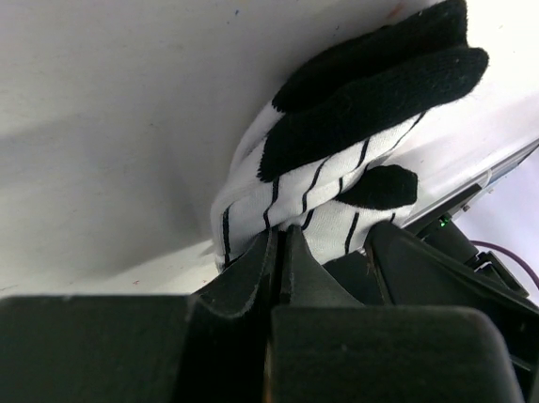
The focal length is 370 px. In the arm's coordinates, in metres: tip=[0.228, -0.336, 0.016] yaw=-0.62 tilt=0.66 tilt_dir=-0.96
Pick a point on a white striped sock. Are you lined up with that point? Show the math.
White striped sock: at (309, 191)
Going straight down, the gripper lands at: (272, 215)
Offset right in the picture ≈ 0.009 m
Offset up in the picture ≈ 0.030 m
Picture right, in the arm's axes = (cos(yaw), sin(yaw)) = (cos(-0.62), sin(-0.62)) = (0.814, -0.581)
Picture up, in the arm's axes = (-sin(yaw), cos(yaw)) = (0.581, 0.814)
Move = offset right · picture right + offset up · picture up = 0.009 · (0.814, -0.581) + 0.030 · (0.581, 0.814) = (0.025, 0.019) m
New position = tip + move = (0.228, -0.336) + (0.025, 0.019) = (0.253, -0.317) m
Distance to move = √(0.025² + 0.019²) = 0.031 m
Lined up (within 0.02 m)? 0.031 ≥ 0.02, so no
